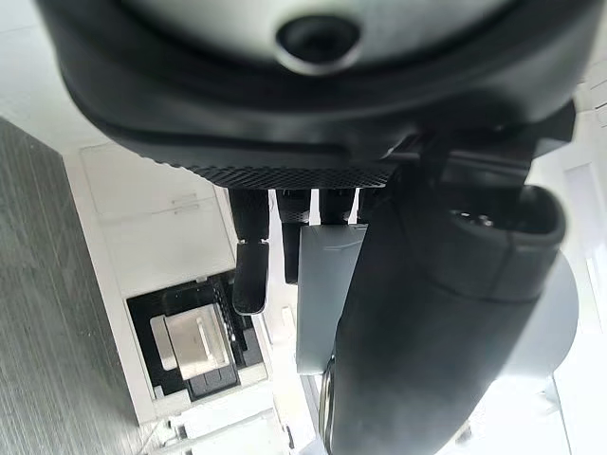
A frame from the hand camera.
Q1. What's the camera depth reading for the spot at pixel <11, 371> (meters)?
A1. 0.895

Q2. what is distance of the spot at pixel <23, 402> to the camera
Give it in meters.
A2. 0.902

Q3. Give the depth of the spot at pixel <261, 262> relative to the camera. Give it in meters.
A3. 0.149

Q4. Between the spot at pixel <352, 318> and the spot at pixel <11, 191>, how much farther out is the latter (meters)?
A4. 1.023

